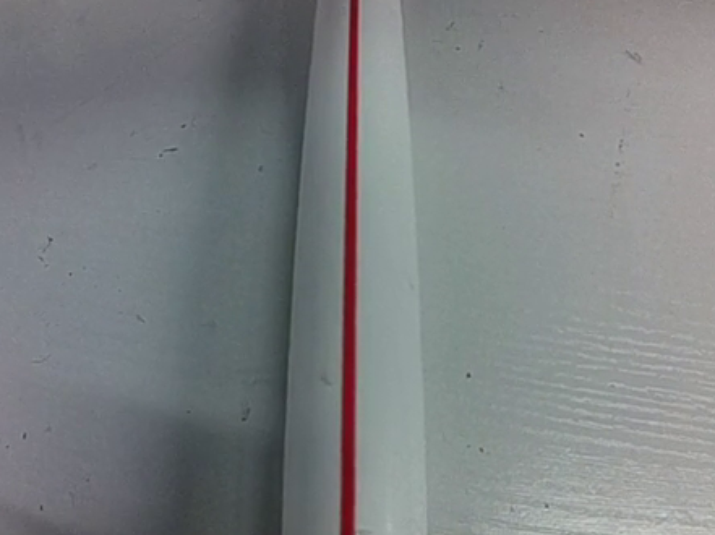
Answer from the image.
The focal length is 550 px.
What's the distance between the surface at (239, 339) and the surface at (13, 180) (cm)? 10.1
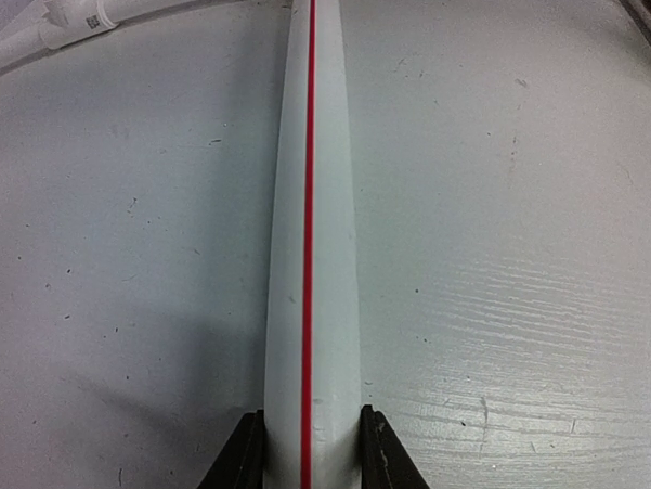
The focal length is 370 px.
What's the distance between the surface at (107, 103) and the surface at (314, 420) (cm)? 19.8
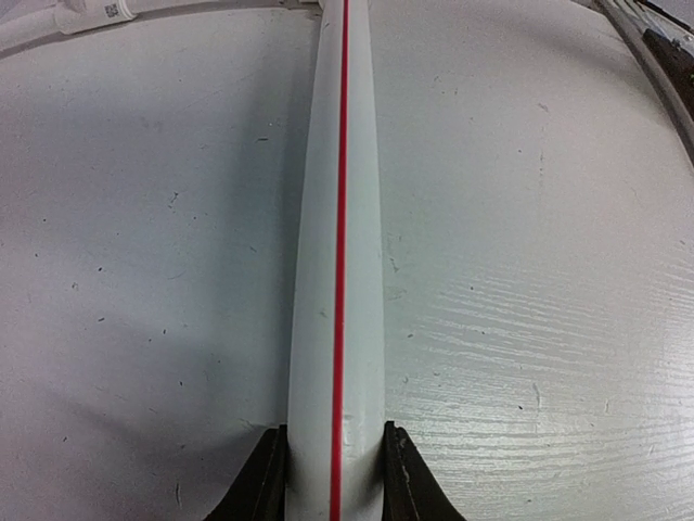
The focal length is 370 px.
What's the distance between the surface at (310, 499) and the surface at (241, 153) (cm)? 13.1
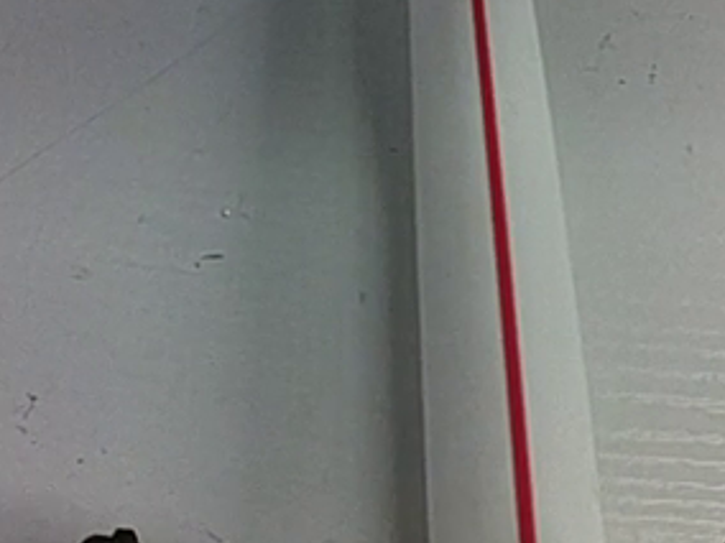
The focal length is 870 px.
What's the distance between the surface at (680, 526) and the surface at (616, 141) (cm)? 7.9
